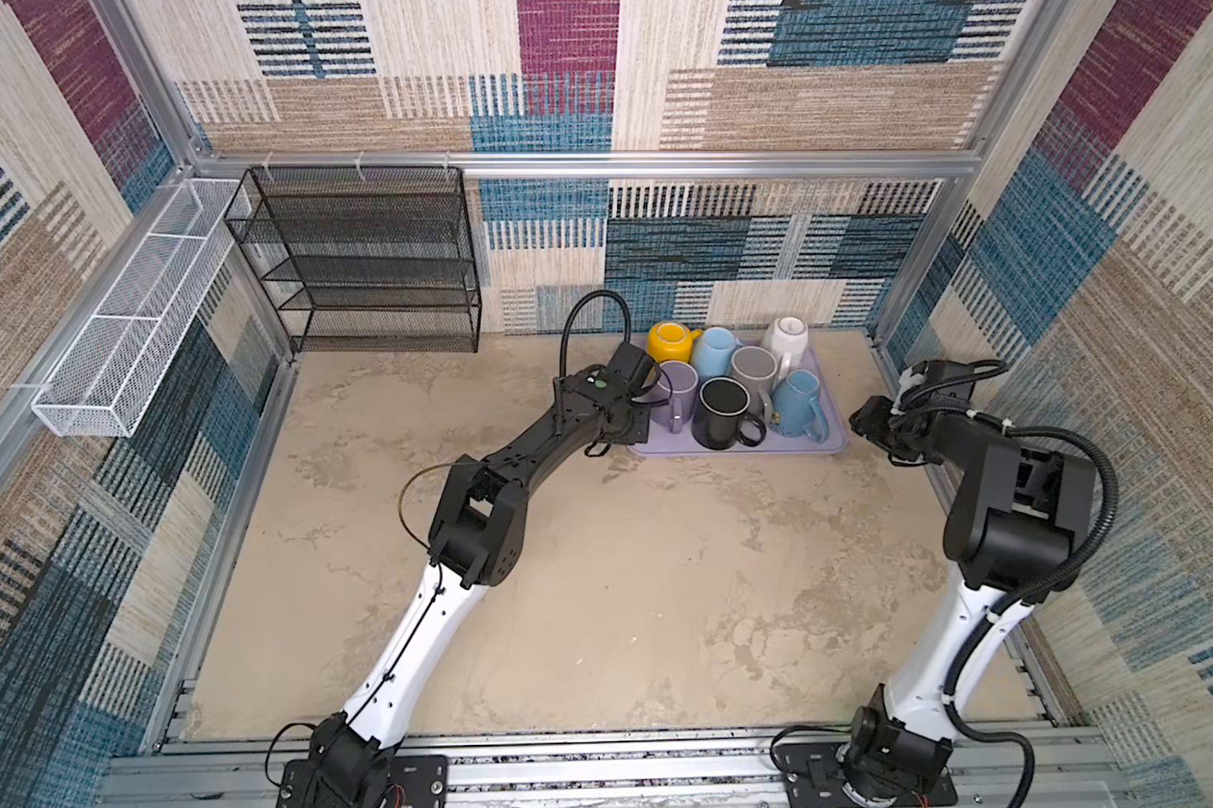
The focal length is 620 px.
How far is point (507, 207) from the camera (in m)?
1.055
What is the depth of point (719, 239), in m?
1.113
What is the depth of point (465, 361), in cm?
119.9
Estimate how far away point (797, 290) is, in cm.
120.7
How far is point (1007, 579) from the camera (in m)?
0.581
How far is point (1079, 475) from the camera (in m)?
0.560
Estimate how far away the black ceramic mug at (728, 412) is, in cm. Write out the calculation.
Opposite edges: (725, 376), (730, 447)
True size ≈ 12.2 cm
Apparent size = √((730 − 725)² + (447 − 376)²) = 71 px
Depth = focal length × true size ÷ apparent size = 620 × 12.2 ÷ 71 = 106.5 cm
